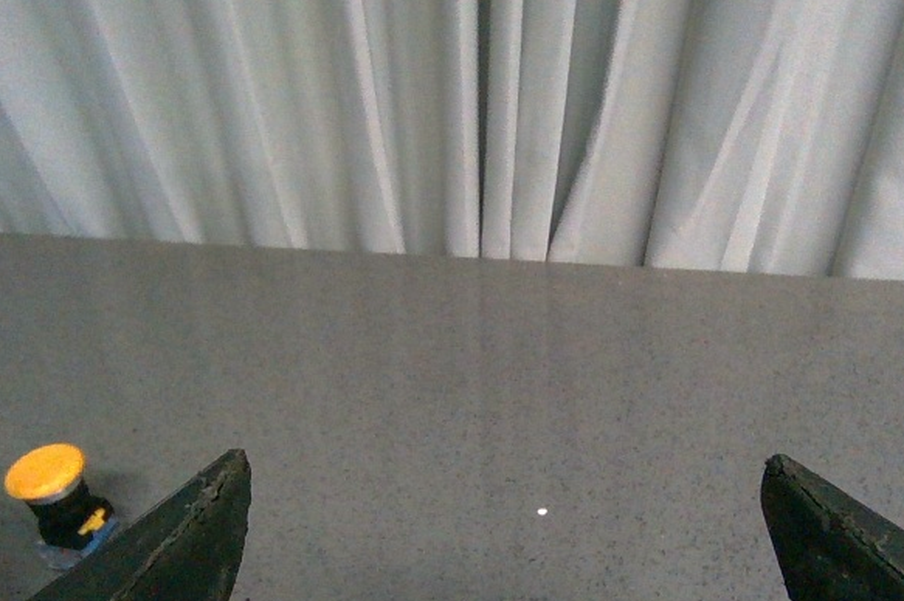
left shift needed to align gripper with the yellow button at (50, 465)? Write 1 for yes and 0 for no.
1
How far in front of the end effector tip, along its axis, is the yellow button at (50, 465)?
6.8 inches
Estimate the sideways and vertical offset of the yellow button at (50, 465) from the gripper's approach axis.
left: 9.0 inches; down: 6.2 inches
